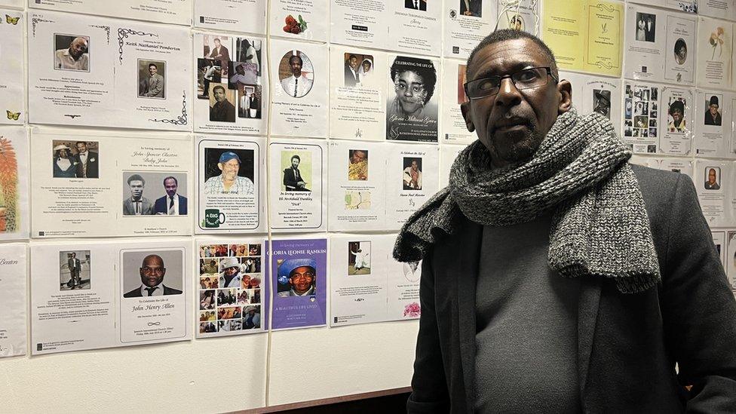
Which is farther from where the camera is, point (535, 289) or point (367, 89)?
point (367, 89)

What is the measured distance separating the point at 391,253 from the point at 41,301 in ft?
2.86

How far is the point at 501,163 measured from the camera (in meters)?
1.05

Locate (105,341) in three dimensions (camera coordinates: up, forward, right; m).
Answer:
(-0.31, 1.27, -0.61)

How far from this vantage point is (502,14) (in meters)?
1.67

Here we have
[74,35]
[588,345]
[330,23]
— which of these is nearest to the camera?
[588,345]

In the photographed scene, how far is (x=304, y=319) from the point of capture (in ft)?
4.78

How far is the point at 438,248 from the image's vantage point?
1124 millimetres

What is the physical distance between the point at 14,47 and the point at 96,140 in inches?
9.8

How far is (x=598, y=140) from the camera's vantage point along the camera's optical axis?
3.07 feet

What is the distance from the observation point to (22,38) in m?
1.19

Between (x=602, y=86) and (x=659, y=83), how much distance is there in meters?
0.24

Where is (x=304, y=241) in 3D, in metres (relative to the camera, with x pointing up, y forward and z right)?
(-0.09, 1.45, -0.17)

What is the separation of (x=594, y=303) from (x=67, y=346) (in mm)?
1121

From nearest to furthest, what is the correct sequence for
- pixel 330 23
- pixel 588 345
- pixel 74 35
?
pixel 588 345 → pixel 74 35 → pixel 330 23

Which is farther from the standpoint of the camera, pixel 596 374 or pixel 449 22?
pixel 449 22

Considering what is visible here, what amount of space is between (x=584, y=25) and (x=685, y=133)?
552 millimetres

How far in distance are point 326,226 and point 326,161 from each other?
18cm

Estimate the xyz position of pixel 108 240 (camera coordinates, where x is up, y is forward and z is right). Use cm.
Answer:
(-8, 128, -61)

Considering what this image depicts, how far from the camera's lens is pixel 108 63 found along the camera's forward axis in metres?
1.26

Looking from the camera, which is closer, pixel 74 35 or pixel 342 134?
pixel 74 35

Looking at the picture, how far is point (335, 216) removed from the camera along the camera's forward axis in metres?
1.48

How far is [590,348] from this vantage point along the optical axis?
34.0 inches
